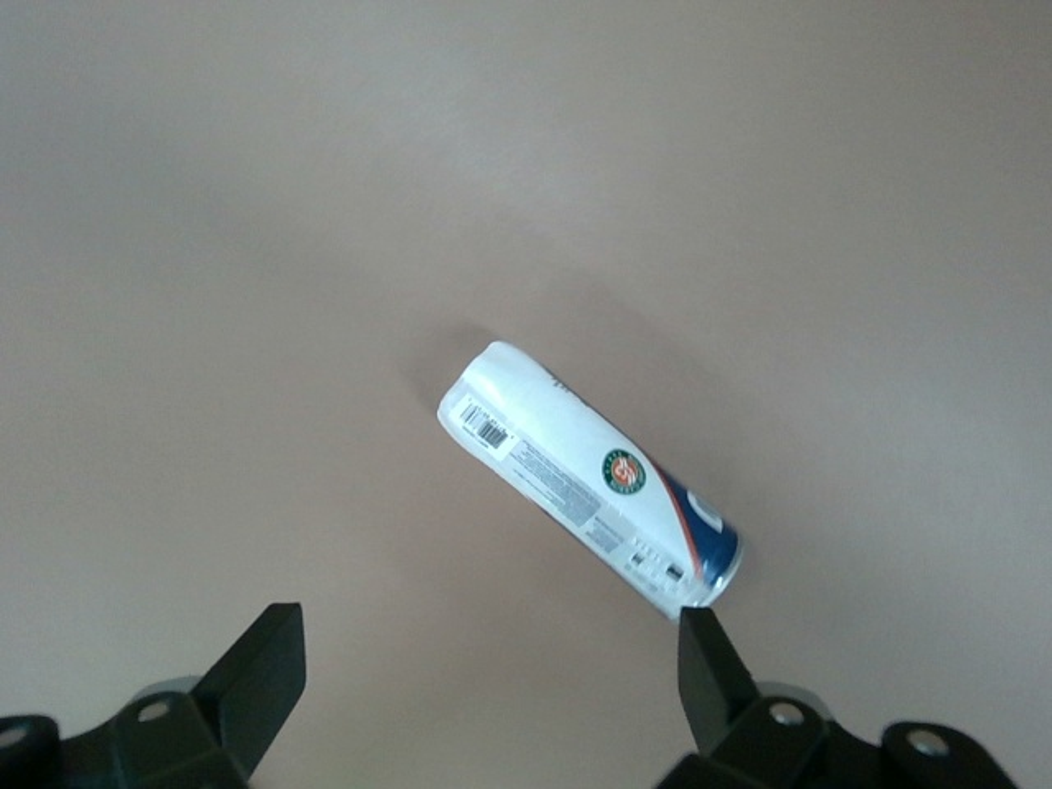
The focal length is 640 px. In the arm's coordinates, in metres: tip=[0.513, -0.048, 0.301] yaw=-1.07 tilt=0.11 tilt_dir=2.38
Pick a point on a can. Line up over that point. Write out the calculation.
Can: pixel (510, 411)
Spot straight below the gripper: (555, 455)
Gap right in the picture ≈ -0.027 m
Gap up in the picture ≈ 0.027 m
Picture right, in the arm's axes = (cos(yaw), sin(yaw)) = (cos(-1.07), sin(-1.07)) = (0.480, -0.877)
Picture up, in the arm's axes = (-sin(yaw), cos(yaw)) = (0.877, 0.480)
Move = gap right × picture right + gap up × picture up = -0.027 × (0.480, -0.877) + 0.027 × (0.877, 0.480) = (0.011, 0.037) m
New position = tip + move = (0.513, -0.048) + (0.011, 0.037) = (0.524, -0.011) m
Length of the move = √(0.011² + 0.037²) = 0.039 m
Lined up already (within 0.02 m)? 0.039 ≥ 0.02, so no
